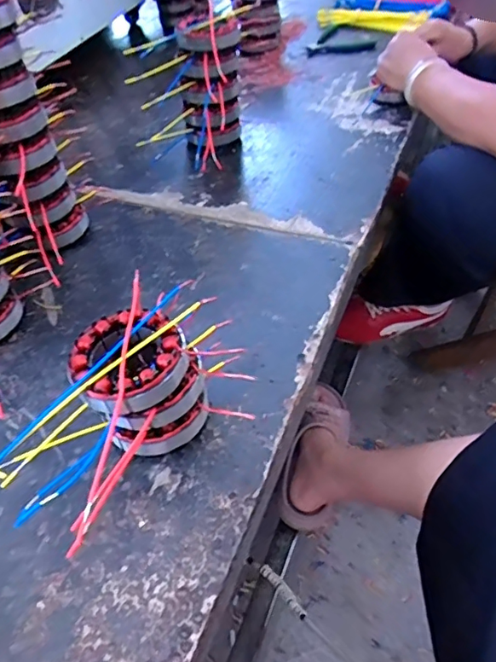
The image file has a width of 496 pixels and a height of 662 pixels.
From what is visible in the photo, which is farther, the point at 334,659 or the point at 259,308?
the point at 334,659

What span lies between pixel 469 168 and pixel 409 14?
2.052 feet

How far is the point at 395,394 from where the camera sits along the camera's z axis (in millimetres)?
1127

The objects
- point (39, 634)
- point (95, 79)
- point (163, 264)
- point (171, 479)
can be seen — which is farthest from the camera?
point (95, 79)

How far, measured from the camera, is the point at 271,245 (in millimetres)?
615

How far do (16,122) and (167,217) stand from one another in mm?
200

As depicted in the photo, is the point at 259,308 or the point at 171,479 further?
the point at 259,308

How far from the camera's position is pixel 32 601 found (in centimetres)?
35.6

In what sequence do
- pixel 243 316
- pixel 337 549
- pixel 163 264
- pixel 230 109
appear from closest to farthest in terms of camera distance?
1. pixel 243 316
2. pixel 163 264
3. pixel 230 109
4. pixel 337 549

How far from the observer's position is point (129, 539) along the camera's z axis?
38.1 cm

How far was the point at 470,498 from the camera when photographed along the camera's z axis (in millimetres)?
520

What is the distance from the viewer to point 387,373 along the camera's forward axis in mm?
1177

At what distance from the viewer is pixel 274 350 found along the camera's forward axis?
495mm

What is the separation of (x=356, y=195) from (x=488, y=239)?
203mm

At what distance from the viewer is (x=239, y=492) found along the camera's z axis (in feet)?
1.309

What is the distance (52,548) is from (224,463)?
0.140m

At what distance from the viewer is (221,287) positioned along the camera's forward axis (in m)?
0.566

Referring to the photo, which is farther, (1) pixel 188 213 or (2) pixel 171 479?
(1) pixel 188 213

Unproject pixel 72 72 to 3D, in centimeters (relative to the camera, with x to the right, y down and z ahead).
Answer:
(-35.5, -52.5, 105.7)

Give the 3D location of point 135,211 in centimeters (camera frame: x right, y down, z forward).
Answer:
(-14.6, -15.6, 67.7)

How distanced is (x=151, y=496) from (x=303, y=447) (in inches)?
16.84

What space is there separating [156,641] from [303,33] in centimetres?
116.1

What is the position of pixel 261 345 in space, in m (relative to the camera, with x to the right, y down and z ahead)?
(0.013, 0.014, 0.502)
